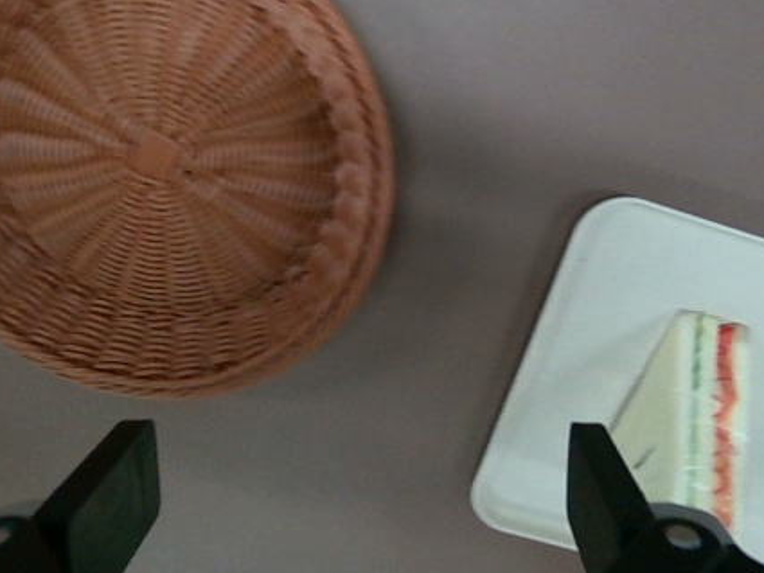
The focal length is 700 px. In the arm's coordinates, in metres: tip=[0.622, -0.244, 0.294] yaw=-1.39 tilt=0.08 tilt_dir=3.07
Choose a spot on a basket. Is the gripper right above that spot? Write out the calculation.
Basket: pixel (133, 119)
Spot straight below the gripper: (407, 178)
Error right in the picture ≈ -0.165 m
Error up in the picture ≈ 0.041 m
Picture right, in the arm's axes = (cos(yaw), sin(yaw)) = (cos(-1.39), sin(-1.39)) = (0.180, -0.984)
Picture up, in the arm's axes = (-sin(yaw), cos(yaw)) = (0.984, 0.180)
Move = error right × picture right + error up × picture up = -0.165 × (0.180, -0.984) + 0.041 × (0.984, 0.180) = (0.011, 0.170) m
Target = tip + move = (0.622, -0.244) + (0.011, 0.170) = (0.633, -0.074) m
Length of the move = √(0.011² + 0.170²) = 0.170 m
Lined up (within 0.02 m)? 0.170 ≥ 0.02, so no
